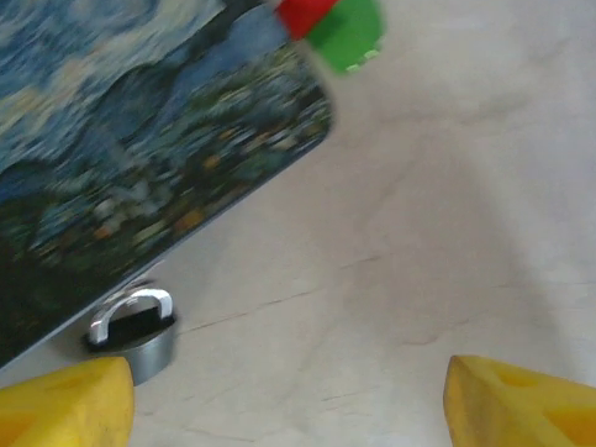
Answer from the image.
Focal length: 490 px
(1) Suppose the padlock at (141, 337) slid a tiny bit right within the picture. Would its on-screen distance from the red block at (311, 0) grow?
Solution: No.
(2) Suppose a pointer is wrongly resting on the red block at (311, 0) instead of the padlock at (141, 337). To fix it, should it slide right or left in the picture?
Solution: Left.
